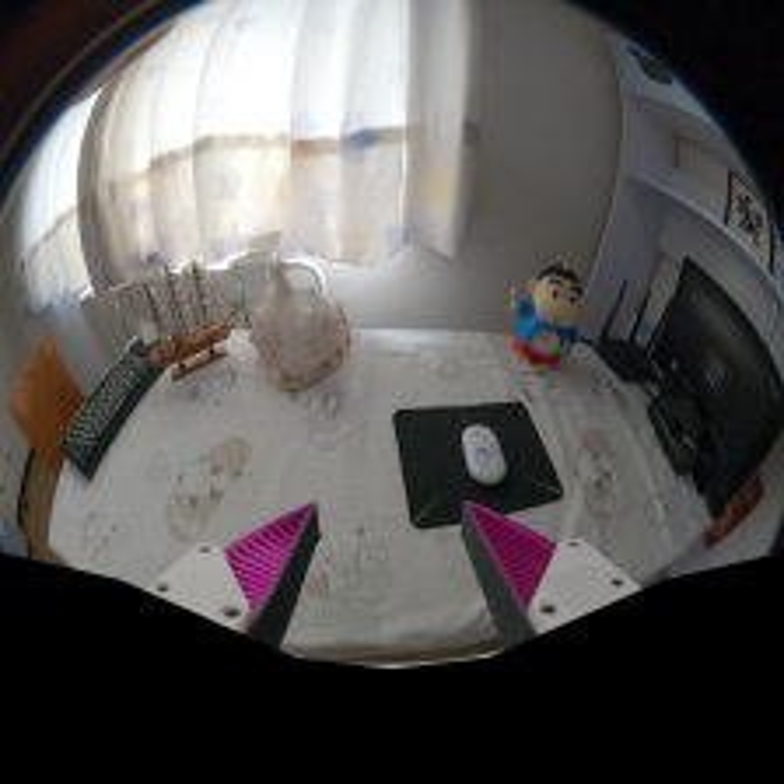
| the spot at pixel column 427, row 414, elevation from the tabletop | 0.0 inches |
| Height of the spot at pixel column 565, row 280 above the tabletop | 8.3 inches |
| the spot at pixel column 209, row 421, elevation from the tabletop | 0.0 inches |
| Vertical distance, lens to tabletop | 15.2 inches |
